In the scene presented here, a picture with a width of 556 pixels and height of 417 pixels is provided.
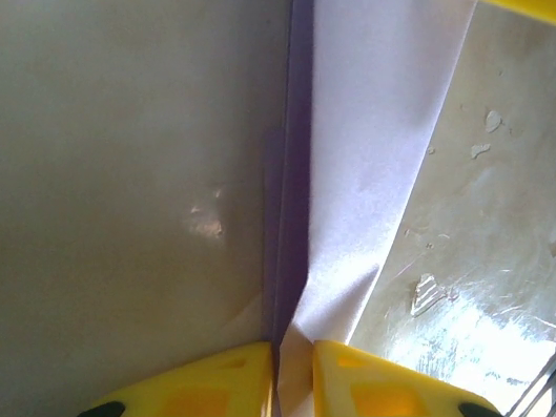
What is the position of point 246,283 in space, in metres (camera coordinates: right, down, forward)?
(-0.006, 0.015, 0.085)

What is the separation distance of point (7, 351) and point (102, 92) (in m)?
0.04

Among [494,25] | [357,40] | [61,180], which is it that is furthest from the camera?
[494,25]

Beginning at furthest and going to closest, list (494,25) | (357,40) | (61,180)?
(494,25)
(357,40)
(61,180)

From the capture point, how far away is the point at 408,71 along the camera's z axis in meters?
0.10

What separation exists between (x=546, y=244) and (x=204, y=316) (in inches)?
6.23

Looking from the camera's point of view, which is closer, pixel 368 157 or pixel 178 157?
pixel 178 157

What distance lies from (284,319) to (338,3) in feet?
0.22

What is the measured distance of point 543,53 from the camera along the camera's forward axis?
135 millimetres

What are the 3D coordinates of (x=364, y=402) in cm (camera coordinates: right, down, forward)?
(1.5, 3.4, 7.2)

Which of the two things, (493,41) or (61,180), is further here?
(493,41)

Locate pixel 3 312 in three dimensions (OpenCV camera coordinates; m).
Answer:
(-0.040, 0.015, 0.061)

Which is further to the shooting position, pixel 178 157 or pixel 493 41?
pixel 493 41

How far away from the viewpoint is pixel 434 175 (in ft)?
0.38

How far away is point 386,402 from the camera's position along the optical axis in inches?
2.86

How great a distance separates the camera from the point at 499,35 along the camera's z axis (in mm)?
118

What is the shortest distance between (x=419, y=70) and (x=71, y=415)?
101mm

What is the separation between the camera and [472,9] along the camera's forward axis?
10.6 centimetres

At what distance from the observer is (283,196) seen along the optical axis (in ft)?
0.28

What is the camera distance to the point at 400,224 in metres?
0.11

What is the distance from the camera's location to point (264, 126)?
0.260 ft

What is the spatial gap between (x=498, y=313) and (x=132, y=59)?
160 millimetres

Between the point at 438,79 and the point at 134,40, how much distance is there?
0.246 feet
